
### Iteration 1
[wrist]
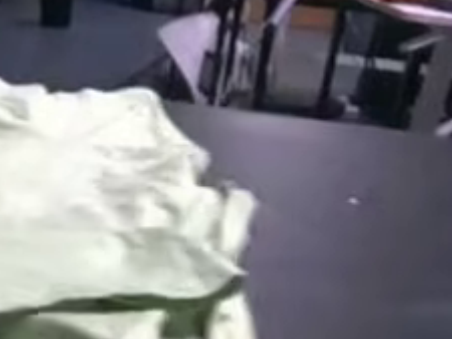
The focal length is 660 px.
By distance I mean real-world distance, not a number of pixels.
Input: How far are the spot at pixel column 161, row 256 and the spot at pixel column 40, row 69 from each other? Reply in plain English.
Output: Roughly 3769 mm.
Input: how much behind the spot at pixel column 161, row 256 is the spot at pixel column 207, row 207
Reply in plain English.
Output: 81 mm more distance.
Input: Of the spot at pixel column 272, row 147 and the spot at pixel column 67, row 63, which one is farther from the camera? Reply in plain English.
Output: The farther one is the spot at pixel column 67, row 63.

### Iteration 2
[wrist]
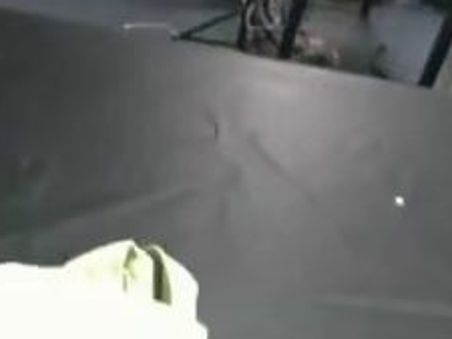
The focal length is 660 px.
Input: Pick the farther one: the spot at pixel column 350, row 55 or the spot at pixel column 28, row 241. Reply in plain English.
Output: My answer is the spot at pixel column 350, row 55.
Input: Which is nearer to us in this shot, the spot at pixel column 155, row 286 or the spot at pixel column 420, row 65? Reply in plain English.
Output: That's the spot at pixel column 155, row 286.
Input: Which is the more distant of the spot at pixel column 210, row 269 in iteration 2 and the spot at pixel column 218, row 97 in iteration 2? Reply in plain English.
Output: The spot at pixel column 218, row 97 in iteration 2.
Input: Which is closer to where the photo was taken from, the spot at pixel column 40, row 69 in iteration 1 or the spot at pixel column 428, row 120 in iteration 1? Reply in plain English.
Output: The spot at pixel column 428, row 120 in iteration 1, it seems.
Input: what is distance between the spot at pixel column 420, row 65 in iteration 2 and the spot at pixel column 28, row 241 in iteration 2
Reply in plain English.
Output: ~2802 mm
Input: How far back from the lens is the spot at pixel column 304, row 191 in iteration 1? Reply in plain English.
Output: 488 mm from the camera.
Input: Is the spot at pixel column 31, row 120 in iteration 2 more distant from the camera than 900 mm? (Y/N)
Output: N.
